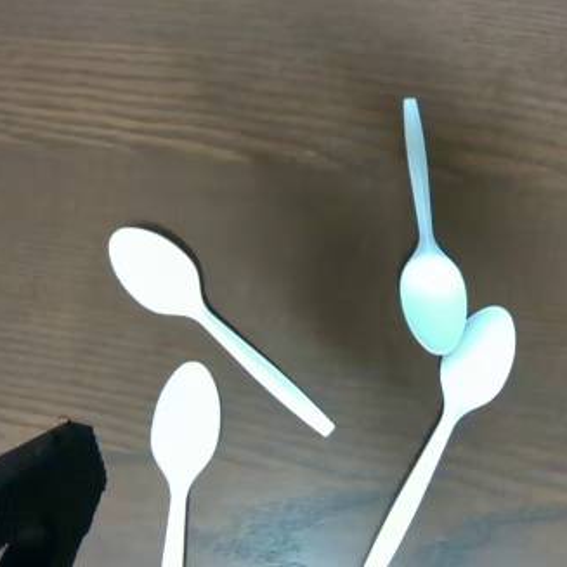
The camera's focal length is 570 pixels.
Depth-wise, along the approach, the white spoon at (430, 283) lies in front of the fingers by 20.9 cm.
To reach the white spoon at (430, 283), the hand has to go right.
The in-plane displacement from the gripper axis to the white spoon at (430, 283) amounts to 4.2 cm to the right and 8.2 cm down.
